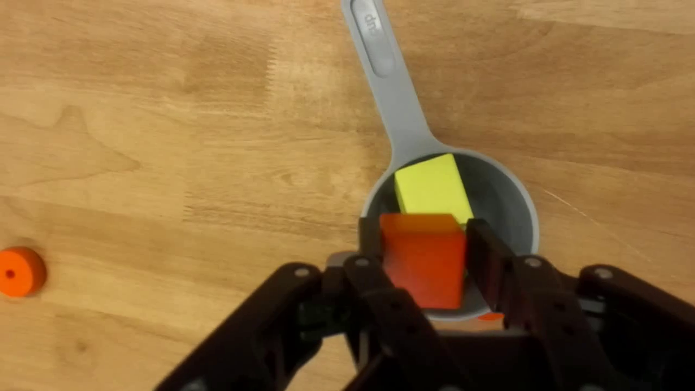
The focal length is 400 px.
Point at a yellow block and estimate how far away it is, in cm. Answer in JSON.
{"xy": [434, 187], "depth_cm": 18.9}
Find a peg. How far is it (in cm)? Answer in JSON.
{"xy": [21, 271], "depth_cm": 28.5}
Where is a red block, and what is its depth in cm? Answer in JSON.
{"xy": [426, 271], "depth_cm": 16.0}
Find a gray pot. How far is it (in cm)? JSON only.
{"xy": [502, 201], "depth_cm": 22.5}
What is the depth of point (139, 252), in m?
0.28
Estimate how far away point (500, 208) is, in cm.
23.2
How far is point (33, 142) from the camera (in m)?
0.28
